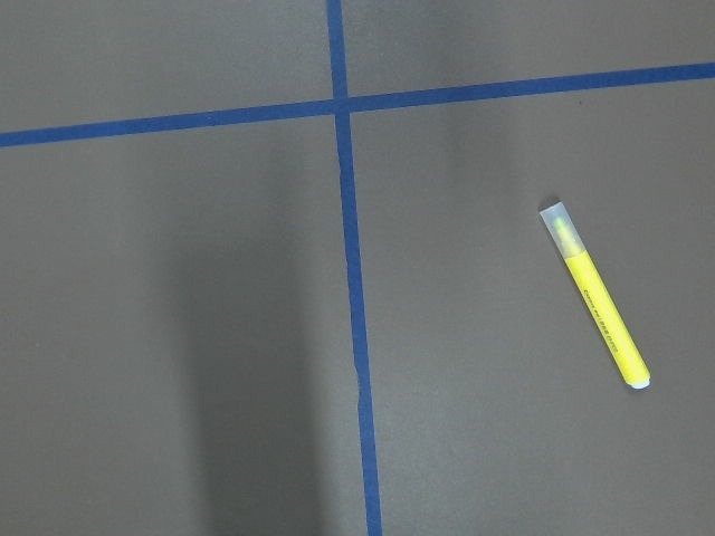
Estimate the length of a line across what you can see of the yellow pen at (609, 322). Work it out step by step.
True span ≈ 13.5 cm
Edge pixels: (551, 207), (643, 388)
Apparent span = √((643 − 551)² + (388 − 207)²) = 203 px
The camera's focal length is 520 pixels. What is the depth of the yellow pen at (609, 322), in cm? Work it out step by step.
Distance = focal length × true span ÷ apparent span = 520 × 13.5 ÷ 203 = 34.6 cm
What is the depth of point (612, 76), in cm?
34.5
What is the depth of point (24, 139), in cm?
36.8
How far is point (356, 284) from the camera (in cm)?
36.0
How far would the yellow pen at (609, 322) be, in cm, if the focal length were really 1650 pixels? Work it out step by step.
Distance = focal length × true span ÷ apparent span = 1650 × 13.5 ÷ 203 = 109.7 cm
